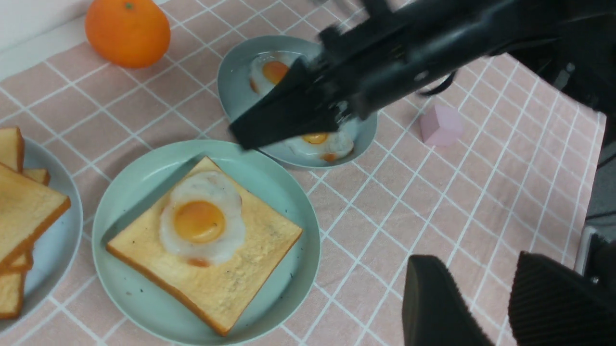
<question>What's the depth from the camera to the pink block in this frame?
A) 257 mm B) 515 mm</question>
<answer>B</answer>
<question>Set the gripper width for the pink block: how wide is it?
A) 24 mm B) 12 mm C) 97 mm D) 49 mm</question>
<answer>D</answer>
